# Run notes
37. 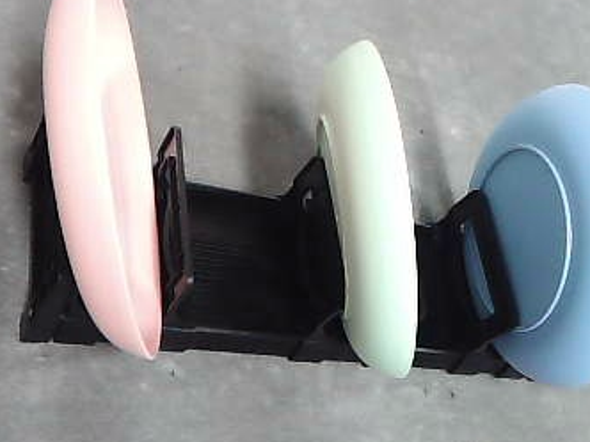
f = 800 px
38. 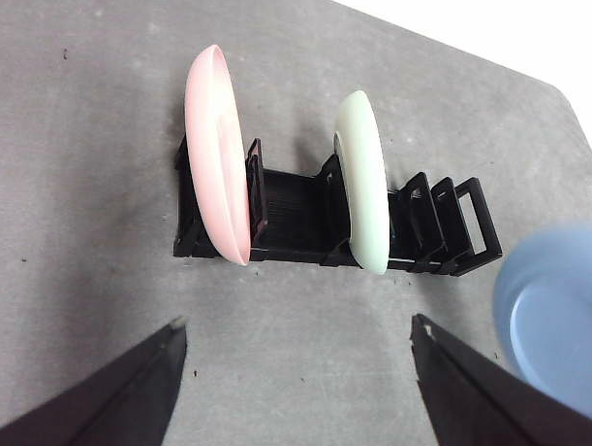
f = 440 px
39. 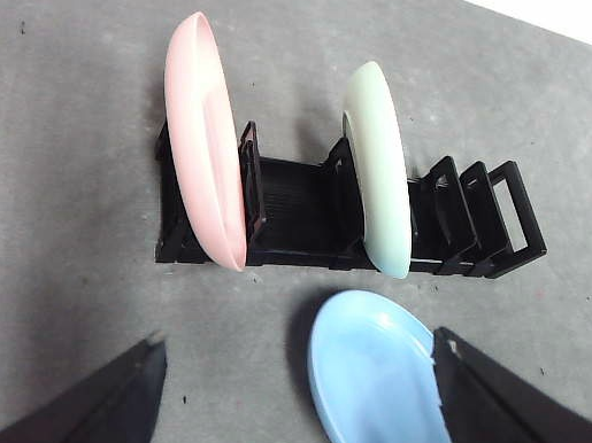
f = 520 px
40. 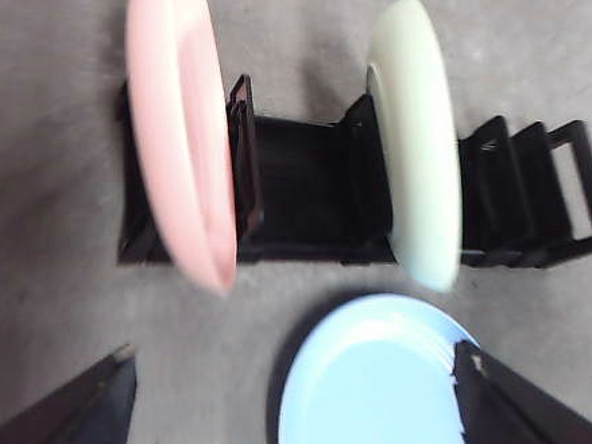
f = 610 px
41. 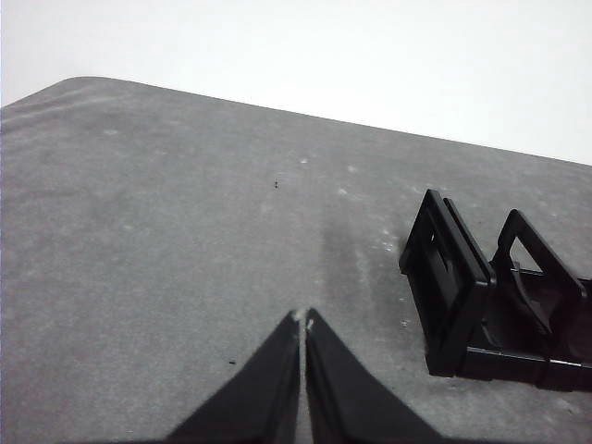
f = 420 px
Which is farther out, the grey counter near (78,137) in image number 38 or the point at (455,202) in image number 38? The point at (455,202) in image number 38.
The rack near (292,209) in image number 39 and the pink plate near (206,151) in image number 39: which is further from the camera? The rack.
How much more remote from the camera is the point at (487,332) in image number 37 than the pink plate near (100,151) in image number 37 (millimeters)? 236 mm.
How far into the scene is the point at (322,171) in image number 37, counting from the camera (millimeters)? 510 mm.
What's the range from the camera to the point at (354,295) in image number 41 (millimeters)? 332 mm.
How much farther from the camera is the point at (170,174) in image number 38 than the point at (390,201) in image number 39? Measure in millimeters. 104 mm.
